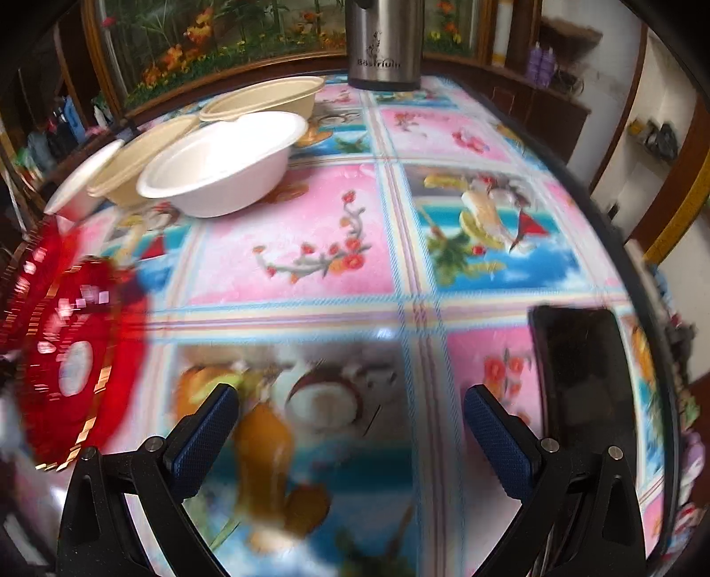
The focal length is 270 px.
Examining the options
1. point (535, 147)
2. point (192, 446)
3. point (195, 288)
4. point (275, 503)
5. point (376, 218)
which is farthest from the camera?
point (535, 147)

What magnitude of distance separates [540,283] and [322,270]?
0.14 metres

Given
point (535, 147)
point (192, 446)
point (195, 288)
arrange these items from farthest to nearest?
point (535, 147) > point (195, 288) > point (192, 446)

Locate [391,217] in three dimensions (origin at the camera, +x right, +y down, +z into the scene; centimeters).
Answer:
(2.6, -5.8, 17.2)

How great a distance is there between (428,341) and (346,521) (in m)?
0.09

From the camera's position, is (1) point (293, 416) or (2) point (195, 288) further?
(2) point (195, 288)

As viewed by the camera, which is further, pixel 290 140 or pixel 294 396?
pixel 290 140

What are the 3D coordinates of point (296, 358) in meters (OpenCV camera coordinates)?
(-0.026, 0.025, 0.127)

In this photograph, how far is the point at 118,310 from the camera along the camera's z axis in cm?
14.5

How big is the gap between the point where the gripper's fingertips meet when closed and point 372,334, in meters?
0.03

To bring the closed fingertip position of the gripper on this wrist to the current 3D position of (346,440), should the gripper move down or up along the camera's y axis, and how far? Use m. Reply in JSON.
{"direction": "down", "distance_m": 0.021}

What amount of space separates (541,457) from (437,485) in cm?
5.3

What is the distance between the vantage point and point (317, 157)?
217 mm

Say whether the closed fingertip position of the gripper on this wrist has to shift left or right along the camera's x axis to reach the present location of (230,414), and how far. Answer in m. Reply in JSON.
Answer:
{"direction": "left", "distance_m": 0.052}

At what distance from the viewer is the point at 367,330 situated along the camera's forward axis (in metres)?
0.13

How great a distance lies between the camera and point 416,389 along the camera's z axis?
0.12 meters

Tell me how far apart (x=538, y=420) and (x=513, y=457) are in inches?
2.32

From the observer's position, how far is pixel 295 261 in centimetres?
15.6

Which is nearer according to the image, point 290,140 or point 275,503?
point 275,503

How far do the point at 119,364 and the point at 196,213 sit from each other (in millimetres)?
116

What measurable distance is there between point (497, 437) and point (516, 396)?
4.6 cm

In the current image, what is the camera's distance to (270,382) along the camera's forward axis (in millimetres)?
121

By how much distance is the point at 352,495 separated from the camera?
3.72 inches

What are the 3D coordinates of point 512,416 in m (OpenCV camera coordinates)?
(0.058, 0.039, 0.080)

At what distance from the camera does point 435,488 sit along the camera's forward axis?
0.09 metres

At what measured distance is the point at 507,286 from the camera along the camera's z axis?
14.3cm

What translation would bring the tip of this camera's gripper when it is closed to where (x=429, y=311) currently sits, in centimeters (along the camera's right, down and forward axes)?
(3.9, -3.4, 0.7)
